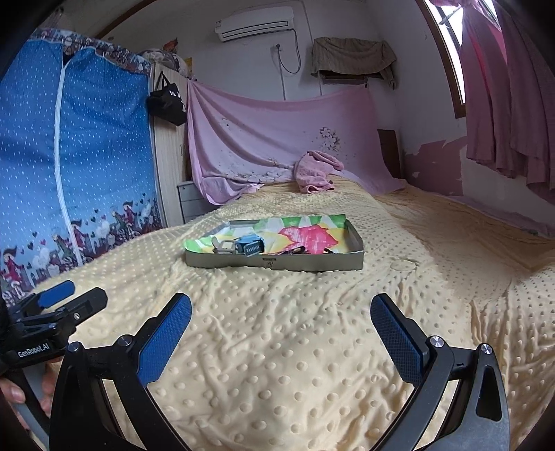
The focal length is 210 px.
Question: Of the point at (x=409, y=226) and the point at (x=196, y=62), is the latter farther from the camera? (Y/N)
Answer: Y.

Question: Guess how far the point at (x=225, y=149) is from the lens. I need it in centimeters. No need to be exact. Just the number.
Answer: 162

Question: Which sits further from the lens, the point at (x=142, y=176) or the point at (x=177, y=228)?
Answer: point at (x=142, y=176)

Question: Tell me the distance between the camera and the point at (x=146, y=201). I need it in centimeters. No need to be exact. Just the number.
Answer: 110

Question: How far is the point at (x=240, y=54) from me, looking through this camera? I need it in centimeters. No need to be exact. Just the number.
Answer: 155

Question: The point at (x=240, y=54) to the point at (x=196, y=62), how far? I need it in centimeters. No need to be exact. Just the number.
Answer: 50

